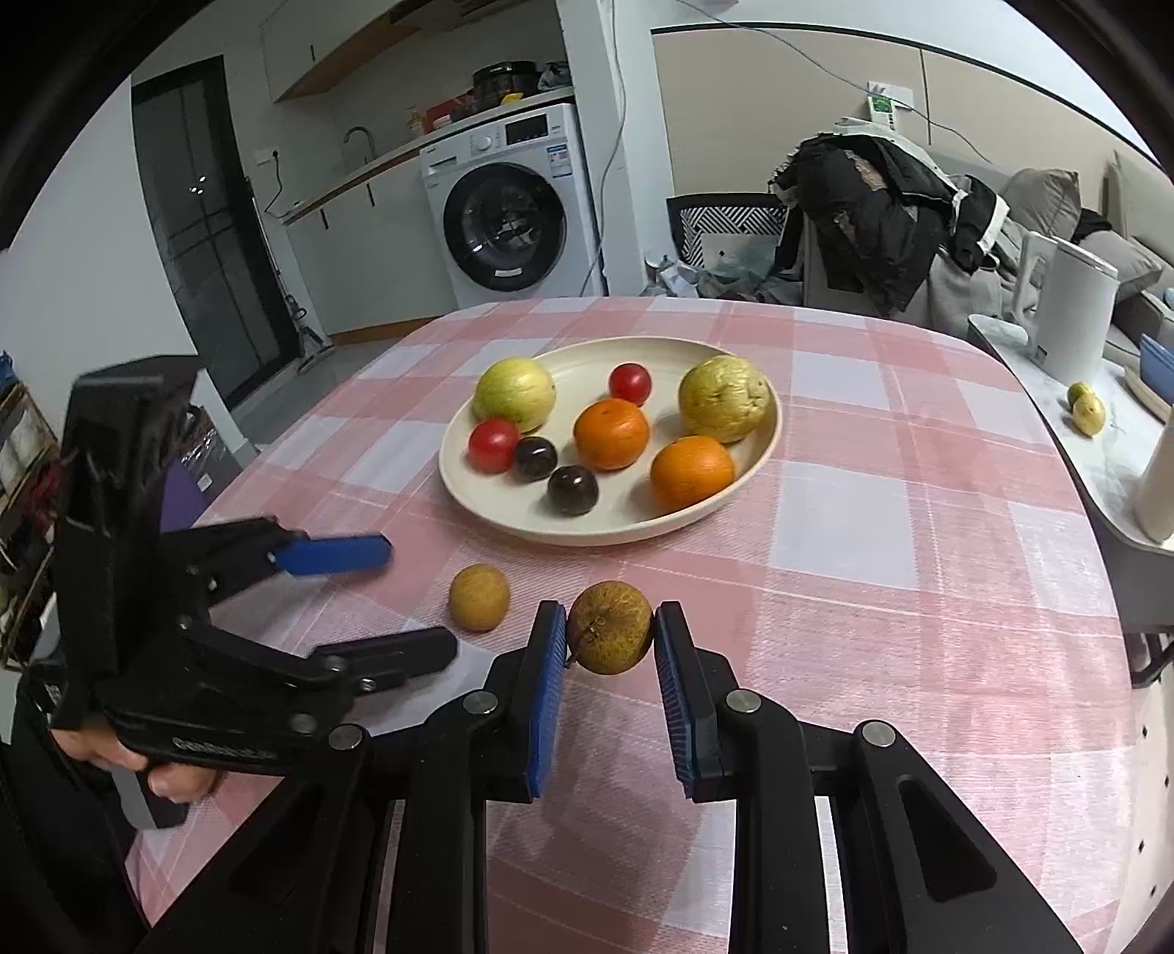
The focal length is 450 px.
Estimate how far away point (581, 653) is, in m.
0.118
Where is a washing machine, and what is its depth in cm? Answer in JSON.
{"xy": [507, 213], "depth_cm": 134.9}
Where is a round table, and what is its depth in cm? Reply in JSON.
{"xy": [916, 557], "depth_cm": 17.8}
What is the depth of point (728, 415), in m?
0.223
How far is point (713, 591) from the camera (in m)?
0.187
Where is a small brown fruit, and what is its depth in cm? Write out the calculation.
Location: (479, 596)
Edge pixels: (478, 563), (478, 634)
Apparent size = 634 − 563 = 71 px
Physical size ≈ 3.0 cm
Depth = focal length × physical size ÷ apparent size = 450 × 3.0 ÷ 71 = 19.0 cm
